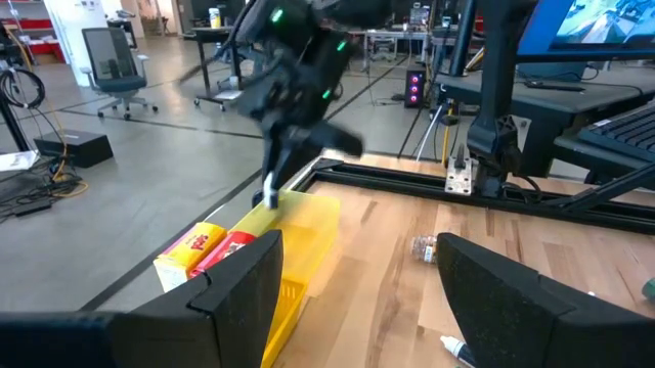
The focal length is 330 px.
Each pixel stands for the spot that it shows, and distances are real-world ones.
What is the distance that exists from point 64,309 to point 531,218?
6.201 feet

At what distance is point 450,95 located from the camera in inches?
40.75

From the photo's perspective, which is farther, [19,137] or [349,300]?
[19,137]

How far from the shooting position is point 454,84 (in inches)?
39.85

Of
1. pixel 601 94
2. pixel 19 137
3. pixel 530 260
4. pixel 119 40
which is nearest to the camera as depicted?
pixel 530 260

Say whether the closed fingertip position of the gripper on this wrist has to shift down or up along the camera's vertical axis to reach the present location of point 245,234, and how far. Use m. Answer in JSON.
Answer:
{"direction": "down", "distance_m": 0.033}

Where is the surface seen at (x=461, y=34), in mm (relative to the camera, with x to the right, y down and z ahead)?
(409, -479, 1031)

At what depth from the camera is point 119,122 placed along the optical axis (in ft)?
12.438

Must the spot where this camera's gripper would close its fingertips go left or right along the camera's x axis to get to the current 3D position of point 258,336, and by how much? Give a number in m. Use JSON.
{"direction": "left", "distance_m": 0.028}

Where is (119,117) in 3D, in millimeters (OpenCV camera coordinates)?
(-2530, -839, 3936)

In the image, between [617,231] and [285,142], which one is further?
[617,231]

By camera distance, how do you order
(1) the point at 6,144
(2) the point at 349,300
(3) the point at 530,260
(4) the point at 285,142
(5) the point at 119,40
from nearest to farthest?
(4) the point at 285,142 → (2) the point at 349,300 → (3) the point at 530,260 → (1) the point at 6,144 → (5) the point at 119,40

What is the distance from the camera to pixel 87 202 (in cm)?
230.5

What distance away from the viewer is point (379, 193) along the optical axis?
699mm

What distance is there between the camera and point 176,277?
33.3 centimetres

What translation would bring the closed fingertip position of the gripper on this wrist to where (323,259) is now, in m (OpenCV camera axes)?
(-0.020, 0.094, 0.411)

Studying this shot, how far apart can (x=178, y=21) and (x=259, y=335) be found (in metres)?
6.754

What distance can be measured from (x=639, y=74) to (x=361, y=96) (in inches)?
152.12

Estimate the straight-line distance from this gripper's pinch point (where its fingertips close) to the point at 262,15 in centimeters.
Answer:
32.0

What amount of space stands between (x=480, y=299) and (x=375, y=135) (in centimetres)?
340.5

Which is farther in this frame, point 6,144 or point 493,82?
point 6,144

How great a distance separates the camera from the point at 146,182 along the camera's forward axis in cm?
255.4

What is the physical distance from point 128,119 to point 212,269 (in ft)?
14.949

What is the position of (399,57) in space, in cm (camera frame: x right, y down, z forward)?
(125.7, -235.1, 600.6)

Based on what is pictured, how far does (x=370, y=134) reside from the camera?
3.442 m

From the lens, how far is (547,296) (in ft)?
0.209

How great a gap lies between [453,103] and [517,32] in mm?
581
